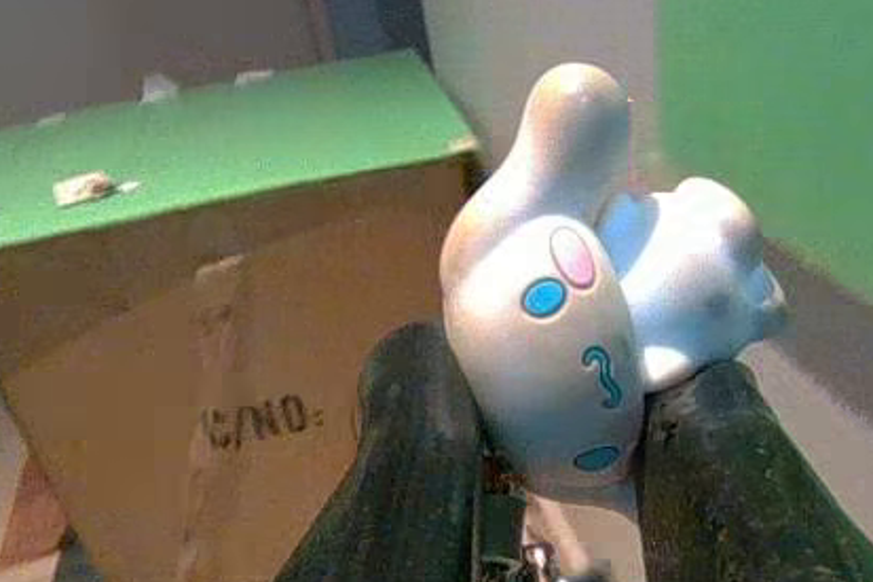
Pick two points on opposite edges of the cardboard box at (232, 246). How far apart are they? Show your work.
True span ≈ 58.6 cm
Edge pixels: (28, 439), (424, 67)
Apparent span = sqrt((424 - 28)^2 + (439 - 67)^2) = 543 px
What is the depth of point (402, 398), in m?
0.08
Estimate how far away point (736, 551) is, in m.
0.07
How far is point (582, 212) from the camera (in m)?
0.09
